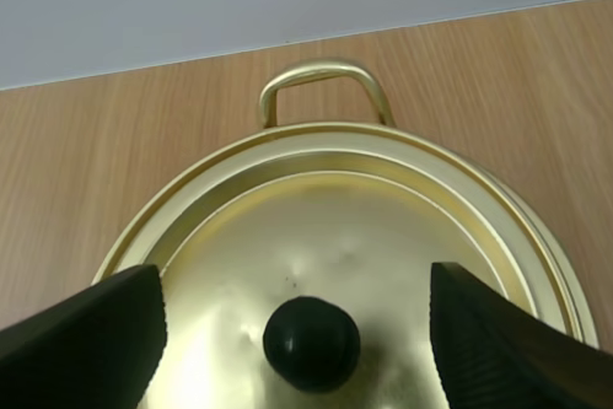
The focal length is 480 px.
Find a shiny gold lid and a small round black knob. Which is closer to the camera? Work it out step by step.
Shiny gold lid: at (364, 225), depth ≈ 17.6 cm
Small round black knob: at (311, 343), depth ≈ 13.6 cm
Depths: 13.6 < 17.6
Closer: small round black knob
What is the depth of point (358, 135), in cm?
19.0
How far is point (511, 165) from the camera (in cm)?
25.2
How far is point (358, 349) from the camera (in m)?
0.147
